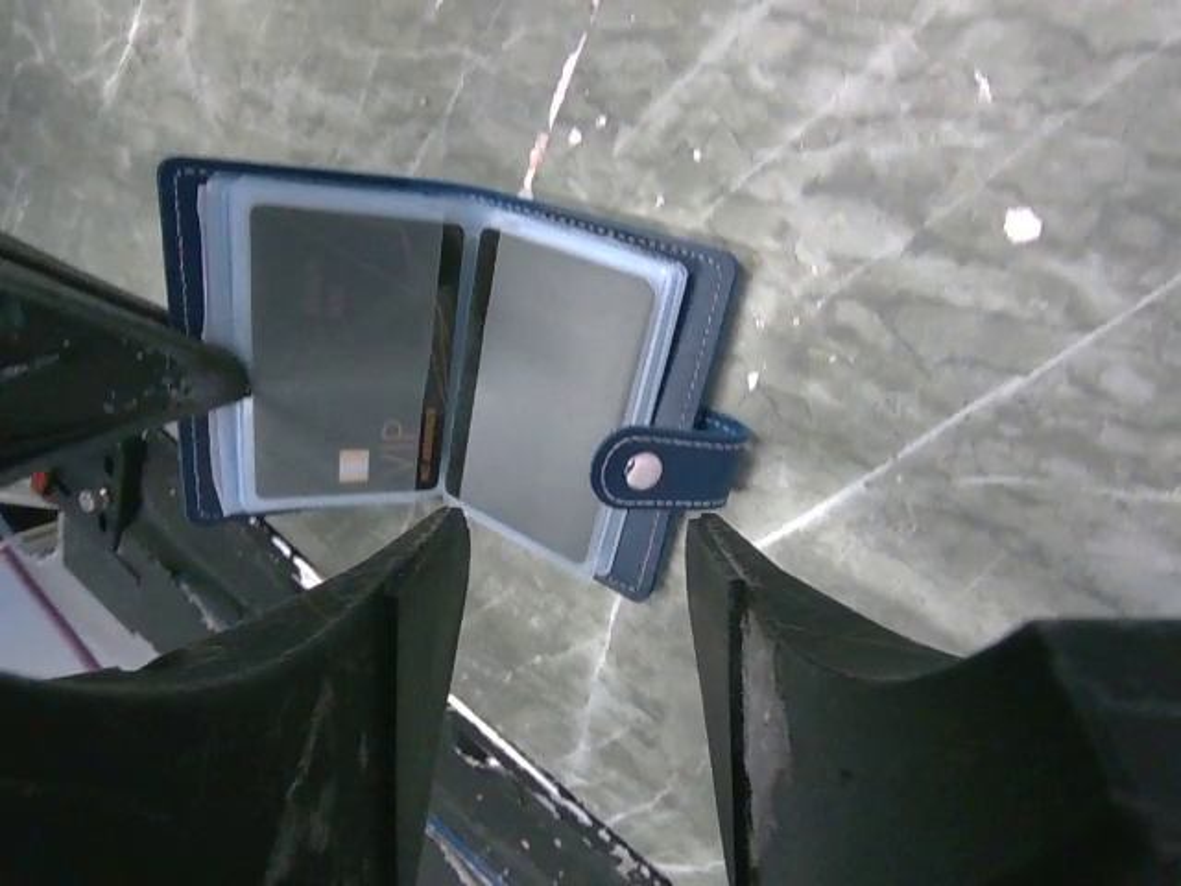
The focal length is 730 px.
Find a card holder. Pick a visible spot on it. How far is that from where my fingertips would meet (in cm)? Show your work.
Where the fingertips would meet: pixel (589, 520), depth ~ 14.9 cm
Card holder: pixel (519, 359), depth ~ 21.5 cm
Forward = object depth - fingertip depth = 21.5 - 14.9 = 6.6 cm
Right of the fingertips ~ -2.2 cm
Down from the fingertips ~ -4.0 cm
Total distance = sqrt(forward**2 + right**2 + down**2) = sqrt(6.6**2 + (-2.2)**2 + (-4.0)**2) = 8.0 cm
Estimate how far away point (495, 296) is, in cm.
21.3
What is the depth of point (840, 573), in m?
0.189
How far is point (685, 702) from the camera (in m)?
0.223
